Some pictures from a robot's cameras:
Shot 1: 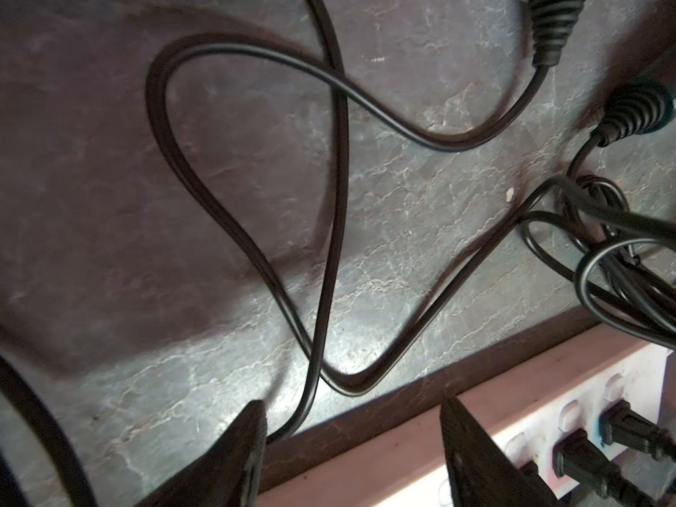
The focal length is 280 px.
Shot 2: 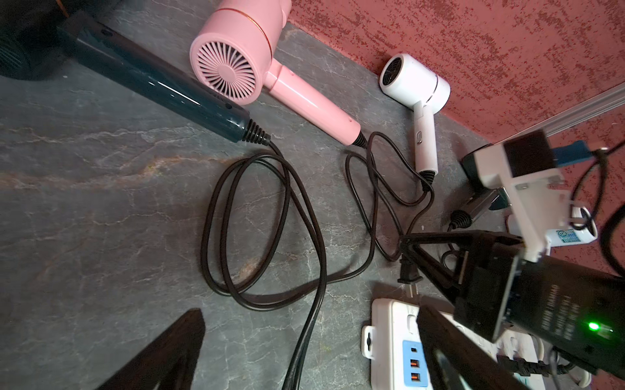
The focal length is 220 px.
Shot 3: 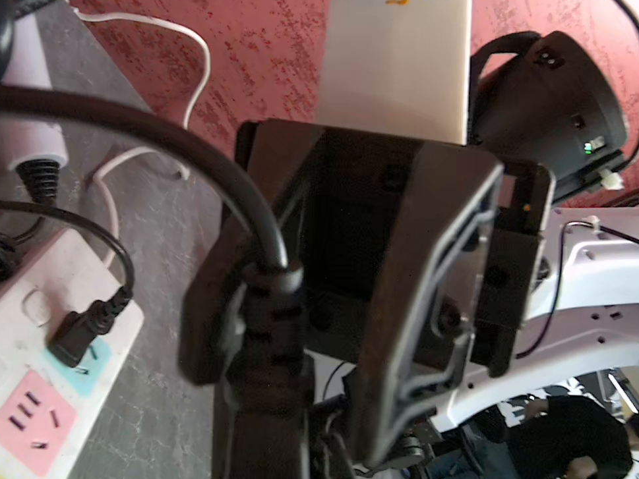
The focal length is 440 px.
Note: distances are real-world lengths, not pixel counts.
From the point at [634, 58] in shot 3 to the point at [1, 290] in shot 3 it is 74.3 centimetres.
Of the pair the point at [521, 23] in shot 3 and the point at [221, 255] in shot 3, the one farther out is the point at [521, 23] in shot 3.
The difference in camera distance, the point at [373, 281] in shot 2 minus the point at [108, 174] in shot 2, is 9.1 centimetres.
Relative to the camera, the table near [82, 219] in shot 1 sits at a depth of 9.7 centimetres.
